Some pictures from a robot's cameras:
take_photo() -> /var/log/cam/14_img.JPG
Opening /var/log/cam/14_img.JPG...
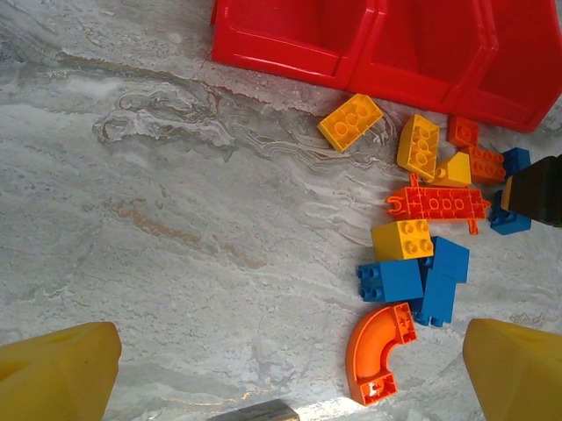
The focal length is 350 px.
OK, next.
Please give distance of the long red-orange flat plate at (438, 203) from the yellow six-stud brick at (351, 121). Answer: 0.112 m
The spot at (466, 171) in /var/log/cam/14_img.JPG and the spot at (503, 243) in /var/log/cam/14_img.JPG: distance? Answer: 0.104 m
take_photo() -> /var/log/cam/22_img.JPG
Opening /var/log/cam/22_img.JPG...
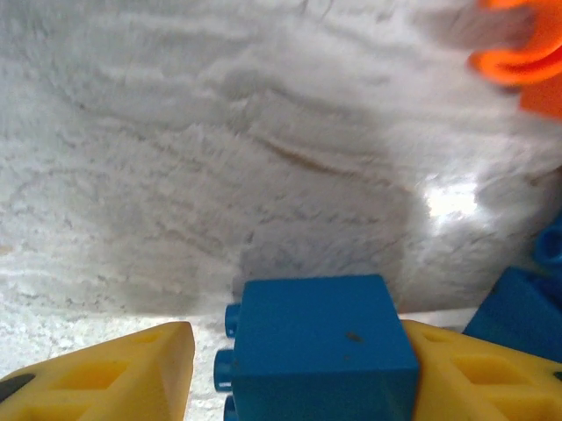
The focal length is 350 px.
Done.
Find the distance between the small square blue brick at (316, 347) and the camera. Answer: 0.072 m
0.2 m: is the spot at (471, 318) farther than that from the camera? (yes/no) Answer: no
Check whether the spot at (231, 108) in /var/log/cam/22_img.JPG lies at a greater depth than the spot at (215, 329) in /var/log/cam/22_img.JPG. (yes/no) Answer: no
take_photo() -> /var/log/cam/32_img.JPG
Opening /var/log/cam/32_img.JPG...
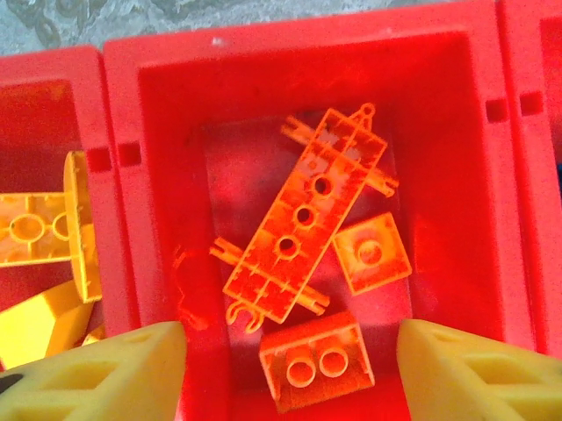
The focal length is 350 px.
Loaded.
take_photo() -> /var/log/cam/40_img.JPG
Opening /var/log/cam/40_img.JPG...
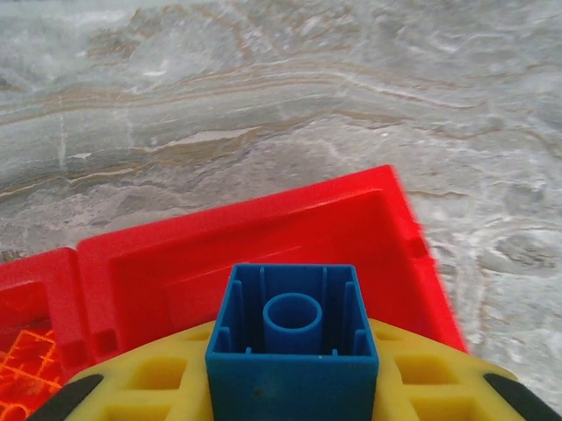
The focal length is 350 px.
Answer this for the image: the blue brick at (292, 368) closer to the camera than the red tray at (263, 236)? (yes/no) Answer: yes
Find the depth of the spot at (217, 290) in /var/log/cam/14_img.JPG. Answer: 0.256 m
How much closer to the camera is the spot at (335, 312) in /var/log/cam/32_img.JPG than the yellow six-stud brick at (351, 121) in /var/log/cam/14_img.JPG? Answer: 0.135 m
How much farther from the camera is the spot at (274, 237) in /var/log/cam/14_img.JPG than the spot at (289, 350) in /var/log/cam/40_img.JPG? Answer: 0.202 m
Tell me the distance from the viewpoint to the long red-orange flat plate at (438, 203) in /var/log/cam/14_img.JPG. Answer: 0.322 m
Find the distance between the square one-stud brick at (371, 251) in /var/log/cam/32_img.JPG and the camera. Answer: 0.170 m
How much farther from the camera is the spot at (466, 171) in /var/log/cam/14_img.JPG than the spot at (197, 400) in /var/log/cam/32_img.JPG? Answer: 0.213 m
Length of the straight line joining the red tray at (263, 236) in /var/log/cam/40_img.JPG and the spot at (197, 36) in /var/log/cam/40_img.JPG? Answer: 0.173 m
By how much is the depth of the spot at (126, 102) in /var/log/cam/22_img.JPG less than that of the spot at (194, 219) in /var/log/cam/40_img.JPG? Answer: 0.044 m
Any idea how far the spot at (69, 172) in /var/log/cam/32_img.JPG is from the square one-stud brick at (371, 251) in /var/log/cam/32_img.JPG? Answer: 0.141 m
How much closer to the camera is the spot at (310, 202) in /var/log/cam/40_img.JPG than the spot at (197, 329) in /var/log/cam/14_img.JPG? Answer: 0.117 m
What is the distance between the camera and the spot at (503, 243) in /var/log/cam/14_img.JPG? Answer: 0.374 m
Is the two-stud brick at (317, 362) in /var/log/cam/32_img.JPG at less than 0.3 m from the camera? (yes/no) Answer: yes
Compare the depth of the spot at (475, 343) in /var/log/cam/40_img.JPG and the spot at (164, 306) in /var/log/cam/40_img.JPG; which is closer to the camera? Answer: the spot at (164, 306) in /var/log/cam/40_img.JPG
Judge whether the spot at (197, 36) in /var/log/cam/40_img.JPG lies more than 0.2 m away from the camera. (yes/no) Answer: yes
